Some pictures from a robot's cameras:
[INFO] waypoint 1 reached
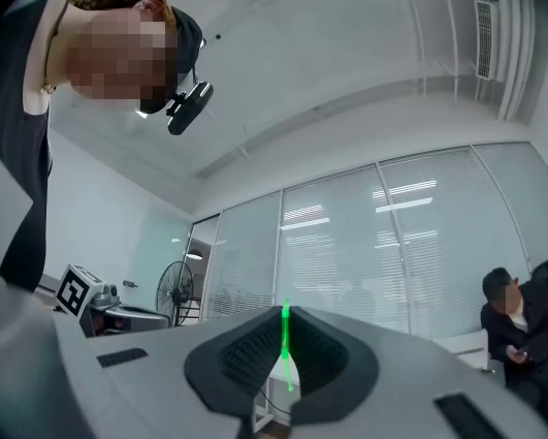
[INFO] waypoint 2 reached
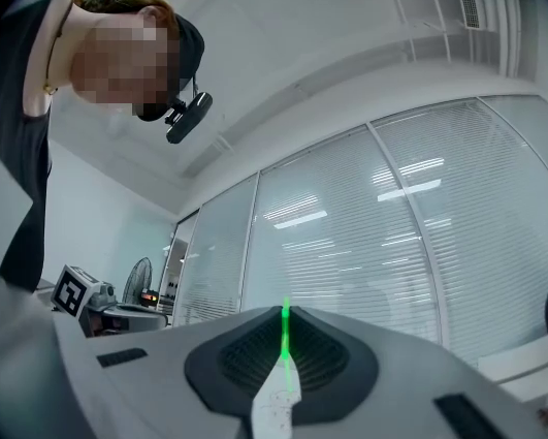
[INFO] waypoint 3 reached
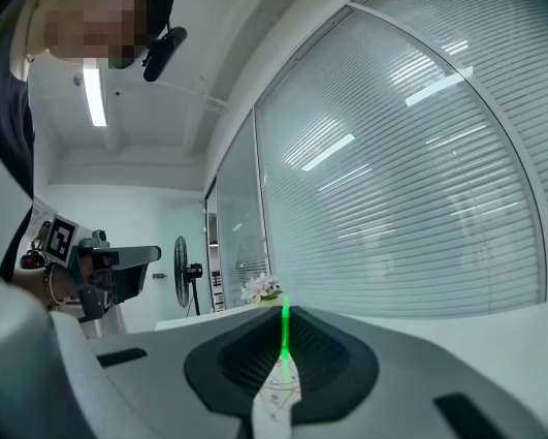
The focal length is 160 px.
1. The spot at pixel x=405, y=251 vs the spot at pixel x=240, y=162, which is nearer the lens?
The spot at pixel x=405, y=251
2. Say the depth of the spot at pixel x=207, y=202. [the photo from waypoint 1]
2.78 metres
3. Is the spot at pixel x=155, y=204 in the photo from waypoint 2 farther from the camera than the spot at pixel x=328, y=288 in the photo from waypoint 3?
Yep
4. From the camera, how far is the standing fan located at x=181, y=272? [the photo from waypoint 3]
1.40 metres
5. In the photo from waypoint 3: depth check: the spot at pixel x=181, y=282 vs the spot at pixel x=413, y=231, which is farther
The spot at pixel x=181, y=282
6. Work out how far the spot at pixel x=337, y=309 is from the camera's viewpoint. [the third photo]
0.52 metres
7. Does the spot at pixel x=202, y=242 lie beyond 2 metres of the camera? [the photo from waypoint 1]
Yep
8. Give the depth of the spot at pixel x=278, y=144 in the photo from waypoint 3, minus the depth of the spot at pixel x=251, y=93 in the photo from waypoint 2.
-0.82 metres
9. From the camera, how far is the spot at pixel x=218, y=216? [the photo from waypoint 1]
2.45 metres
